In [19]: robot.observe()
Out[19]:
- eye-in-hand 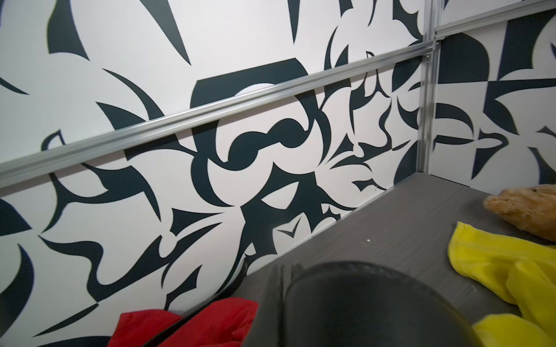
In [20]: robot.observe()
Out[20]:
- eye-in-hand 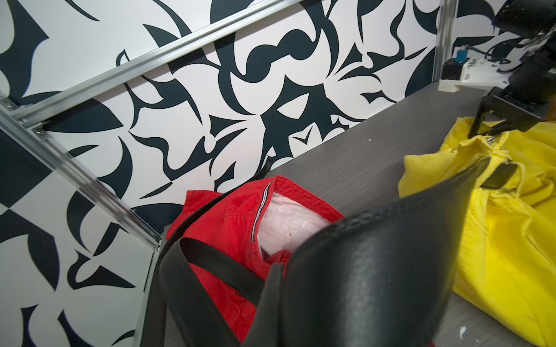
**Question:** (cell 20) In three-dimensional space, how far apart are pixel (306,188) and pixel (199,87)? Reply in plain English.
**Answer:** The Euclidean distance from pixel (306,188) to pixel (199,87) measures 0.391 m.

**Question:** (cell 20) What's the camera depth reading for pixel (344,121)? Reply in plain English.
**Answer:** By my estimate, pixel (344,121) is 0.725 m from the camera.

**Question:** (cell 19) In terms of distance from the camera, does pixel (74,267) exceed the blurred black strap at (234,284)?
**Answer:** no

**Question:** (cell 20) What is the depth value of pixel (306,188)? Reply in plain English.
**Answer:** Pixel (306,188) appears at a camera distance of 0.562 m.

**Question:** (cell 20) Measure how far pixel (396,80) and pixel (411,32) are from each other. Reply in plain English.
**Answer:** Straight-line distance, pixel (396,80) to pixel (411,32): 0.144 m.

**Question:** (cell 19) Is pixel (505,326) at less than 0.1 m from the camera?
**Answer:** no

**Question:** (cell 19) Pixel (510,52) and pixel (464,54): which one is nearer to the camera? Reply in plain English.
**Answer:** For pixel (510,52) versus pixel (464,54), closer to the camera is pixel (510,52).

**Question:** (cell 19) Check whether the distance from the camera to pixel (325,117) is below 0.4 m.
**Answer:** no

